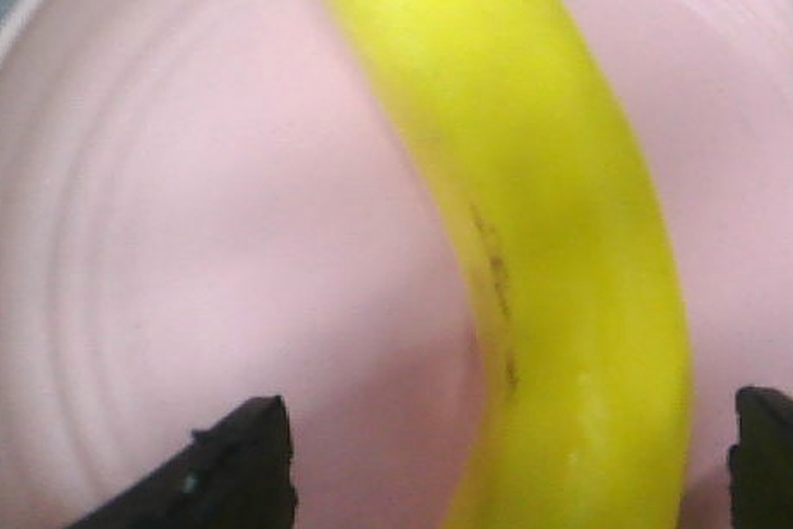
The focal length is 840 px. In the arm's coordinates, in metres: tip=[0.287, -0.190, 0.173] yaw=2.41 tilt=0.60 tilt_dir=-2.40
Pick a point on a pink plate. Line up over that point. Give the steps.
Pink plate: at (197, 223)
Spot straight below the gripper: (498, 489)
Error right in the image ≈ -0.061 m
Error up in the image ≈ 0.050 m
Image right, in the arm's axes = (cos(yaw), sin(yaw)) = (cos(2.41), sin(2.41)) = (-0.744, 0.668)
Image up, in the arm's axes = (-sin(yaw), cos(yaw)) = (-0.668, -0.744)
Move = error right × image right + error up × image up = -0.061 × (-0.744, 0.668) + 0.050 × (-0.668, -0.744) = (0.012, -0.078) m
Goal = tip + move = (0.287, -0.190) + (0.012, -0.078) = (0.299, -0.268) m
Length of the move = √(0.012² + (-0.078)²) = 0.079 m
Lined up before moving (within 0.02 m)? 0.079 ≥ 0.02, so no
